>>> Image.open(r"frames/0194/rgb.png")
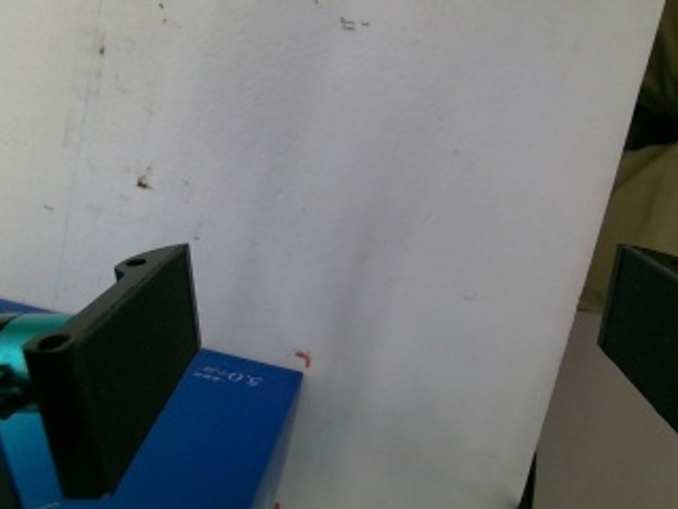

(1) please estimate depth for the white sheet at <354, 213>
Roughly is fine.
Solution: 259 mm
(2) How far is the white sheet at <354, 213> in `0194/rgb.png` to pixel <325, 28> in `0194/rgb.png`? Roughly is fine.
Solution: 101 mm
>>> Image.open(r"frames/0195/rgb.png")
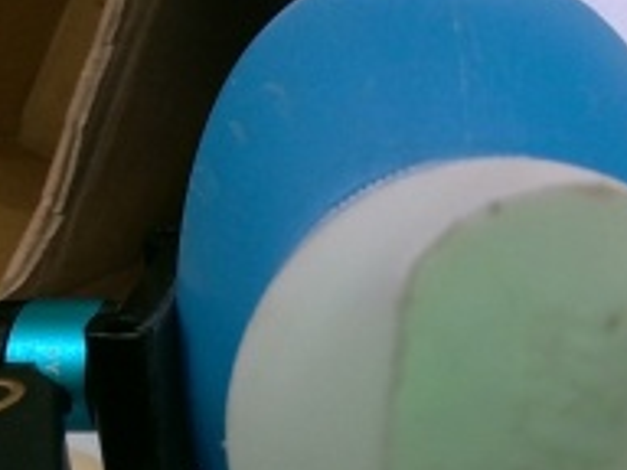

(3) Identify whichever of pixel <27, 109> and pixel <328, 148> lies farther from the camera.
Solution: pixel <27, 109>
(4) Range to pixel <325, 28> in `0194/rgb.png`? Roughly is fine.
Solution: 249 mm
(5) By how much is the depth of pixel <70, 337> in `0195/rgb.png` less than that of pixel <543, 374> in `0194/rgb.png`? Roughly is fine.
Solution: 172 mm
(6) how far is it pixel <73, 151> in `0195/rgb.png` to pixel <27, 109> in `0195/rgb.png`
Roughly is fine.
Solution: 189 mm
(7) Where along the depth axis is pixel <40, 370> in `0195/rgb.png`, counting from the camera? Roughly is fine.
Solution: 86 mm
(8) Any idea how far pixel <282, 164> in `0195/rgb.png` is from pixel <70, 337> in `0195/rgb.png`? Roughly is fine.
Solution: 34 mm
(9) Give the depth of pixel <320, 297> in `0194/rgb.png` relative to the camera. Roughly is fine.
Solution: 265 mm
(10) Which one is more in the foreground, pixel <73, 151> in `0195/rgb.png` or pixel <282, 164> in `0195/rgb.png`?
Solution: pixel <282, 164> in `0195/rgb.png`
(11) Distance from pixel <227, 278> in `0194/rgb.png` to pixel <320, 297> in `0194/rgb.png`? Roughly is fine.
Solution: 55 mm
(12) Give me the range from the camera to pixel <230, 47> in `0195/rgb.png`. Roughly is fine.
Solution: 207 mm
